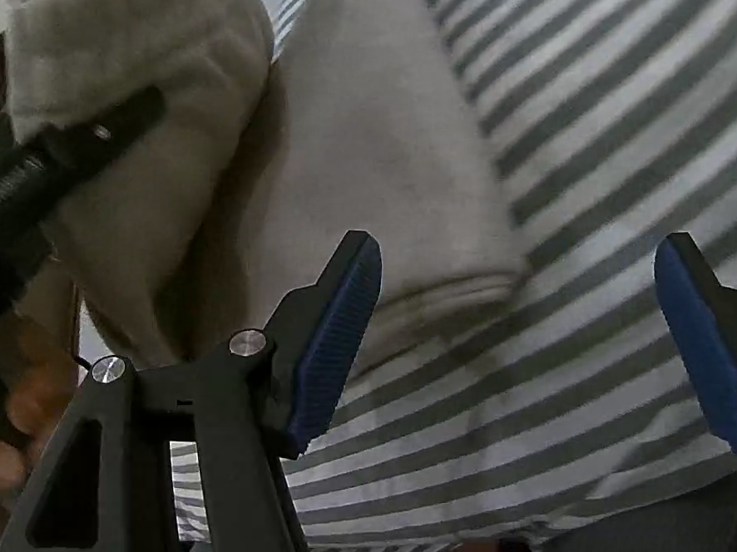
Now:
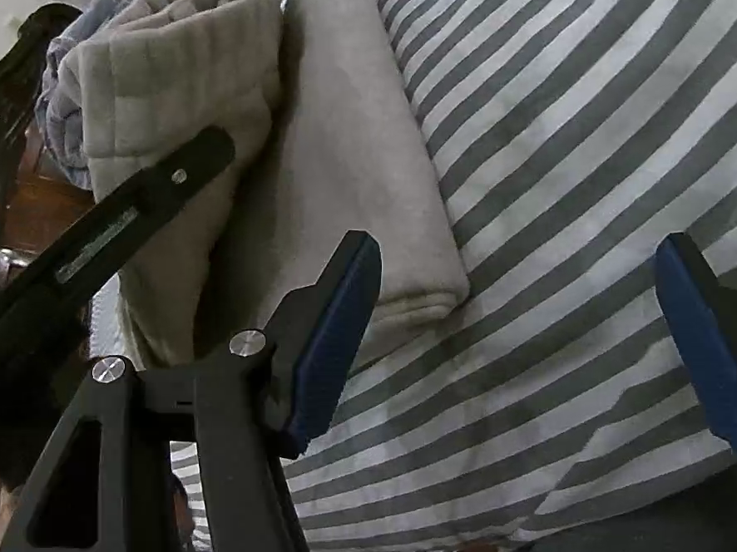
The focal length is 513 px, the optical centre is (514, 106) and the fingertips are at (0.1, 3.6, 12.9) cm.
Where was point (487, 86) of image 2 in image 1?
[550, 65]
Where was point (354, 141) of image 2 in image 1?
[393, 118]
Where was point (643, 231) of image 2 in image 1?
[710, 213]
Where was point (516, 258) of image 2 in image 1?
[575, 239]
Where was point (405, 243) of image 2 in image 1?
[450, 225]
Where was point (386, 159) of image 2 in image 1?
[431, 137]
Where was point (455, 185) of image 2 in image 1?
[514, 164]
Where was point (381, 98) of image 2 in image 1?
[425, 75]
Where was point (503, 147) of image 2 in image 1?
[568, 126]
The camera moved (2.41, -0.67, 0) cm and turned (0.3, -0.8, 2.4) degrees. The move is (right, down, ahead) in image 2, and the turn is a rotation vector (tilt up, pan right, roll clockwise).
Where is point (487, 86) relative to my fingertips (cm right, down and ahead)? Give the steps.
Same point in image 1: (550, 65)
Lens distortion: small
With the camera's turn undone = (550, 65) rotated by (-0.3, 0.8, -2.4) degrees = (555, 66)
Disparity in x = 555 - 487 = 68 px
Pixels from centre = 555 - 514 = 41 px
Depth = (focal length · move right - pixels from centre · move ahead) / disparity = (513 · 2.41 - 41 · 0) / 68 = (1236.33 - 0) / 68 = 1236.33 / 68 = 18.2 cm
Right of the camera = (x - centre x) · depth / focal length = (487 - 514) · 18.2 / 513 = -1.0 cm
Down from the camera = (y - centre y) · depth / focal length = (86 - 106) · 18.2 / 513 = -0.7 cm
Offset = (right, down, depth) - fingertips = (-1.0, -0.7, 18.2) - (0.1, 3.6, 12.9) = (-1.1, -4.3, 5.3) cm
Would closing now pinch that exact spot? no
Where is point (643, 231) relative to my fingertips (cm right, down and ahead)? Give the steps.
Same point in image 1: (710, 213)
Lens distortion: too large to triangulate
Depth by eye ≈ 13.3 cm
Right of the camera ≈ 3.5 cm
Down from the camera ≈ 3.4 cm
Offset = (right, down, depth) - fingertips = (3.5, 3.4, 13.3) - (0.1, 3.6, 12.9) = (3.4, -0.2, 0.4) cm
Would closing now pinch that exact spot? maybe
